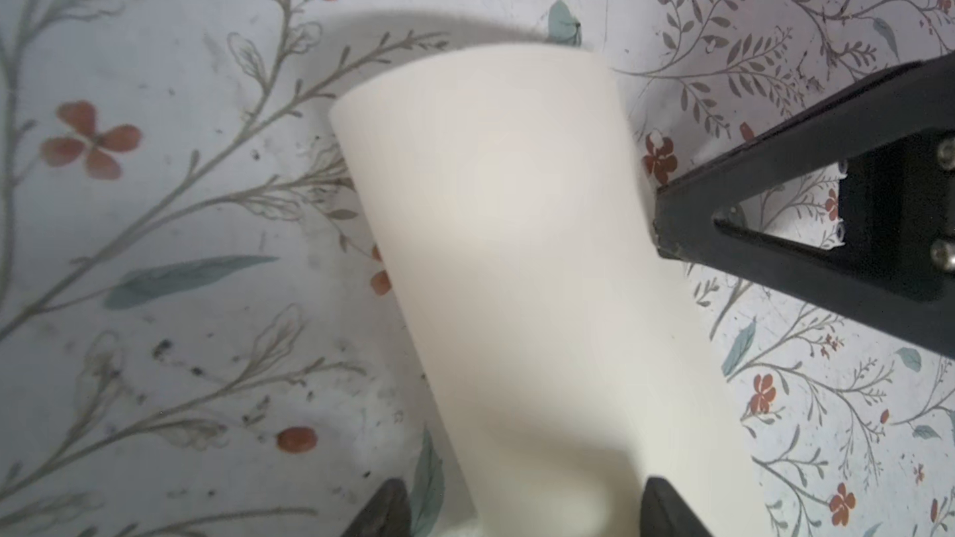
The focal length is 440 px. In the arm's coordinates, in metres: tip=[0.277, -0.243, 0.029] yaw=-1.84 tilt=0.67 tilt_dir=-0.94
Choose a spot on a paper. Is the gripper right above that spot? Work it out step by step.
Paper: pixel (507, 149)
Spot straight below the gripper: (484, 468)
Offset right in the picture ~ 0.002 m
Offset up in the picture ~ 0.074 m
Picture right, in the arm's axes = (cos(yaw), sin(yaw)) = (cos(-1.84), sin(-1.84)) = (-0.266, -0.964)
Picture up, in the arm's axes = (-sin(yaw), cos(yaw)) = (0.964, -0.266)
Move = offset right * picture right + offset up * picture up = 0.002 * (-0.266, -0.964) + 0.074 * (0.964, -0.266) = (0.071, -0.022) m
New position = tip + move = (0.277, -0.243) + (0.071, -0.022) = (0.348, -0.265) m
Length of the move = sqrt(0.071**2 + (-0.022)**2) = 0.074 m
Lined up (within 0.02 m)? 0.074 >= 0.02, so no
